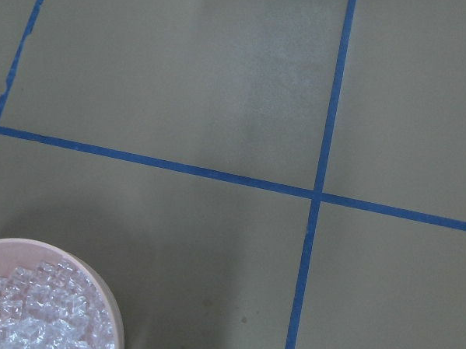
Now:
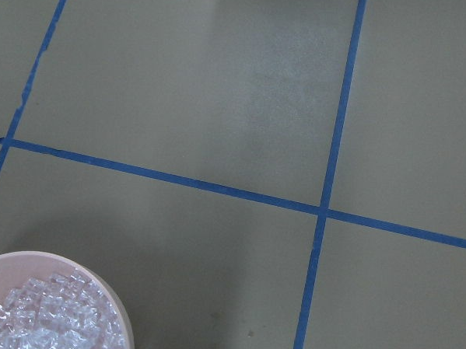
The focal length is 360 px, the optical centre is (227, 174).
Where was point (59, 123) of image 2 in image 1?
[45, 109]
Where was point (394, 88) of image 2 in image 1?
[390, 67]
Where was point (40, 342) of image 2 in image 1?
[27, 331]
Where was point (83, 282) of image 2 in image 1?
[71, 270]
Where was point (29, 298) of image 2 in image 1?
[16, 288]
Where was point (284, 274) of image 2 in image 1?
[277, 260]
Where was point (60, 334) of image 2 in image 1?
[48, 323]
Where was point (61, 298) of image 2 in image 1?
[48, 287]
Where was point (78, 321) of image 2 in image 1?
[66, 310]
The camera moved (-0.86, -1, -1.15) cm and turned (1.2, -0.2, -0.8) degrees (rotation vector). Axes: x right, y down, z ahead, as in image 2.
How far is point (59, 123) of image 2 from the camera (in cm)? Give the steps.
Match in image 1: (45, 109)
Lens distortion: small
Corrected for the turn = (45, 109) rotated by (-1.2, 0.2, 0.8) degrees = (48, 114)
Parallax in x = 48 - 59 = -11 px
Pixels from centre = 48 - 227 = -179 px
Depth = (focal length × move right - pixels from centre × move ahead) / parallax = (360 × (-0.86) - (-179) × (-1.15)) / (-11) = (-309.6 - 205.85) / (-11) = -515.45 / (-11) = 46.9 cm
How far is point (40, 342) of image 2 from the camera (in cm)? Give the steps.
Match in image 1: (27, 331)
Lens distortion: small
Corrected for the turn = (27, 331) rotated by (-1.2, 0.2, 0.8) degrees = (25, 337)
Parallax in x = 25 - 40 = -15 px
Pixels from centre = 25 - 227 = -202 px
Depth = (focal length × move right - pixels from centre × move ahead) / parallax = (360 × (-0.86) - (-202) × (-1.15)) / (-15) = (-309.6 - 232.3) / (-15) = -541.9 / (-15) = 36.1 cm
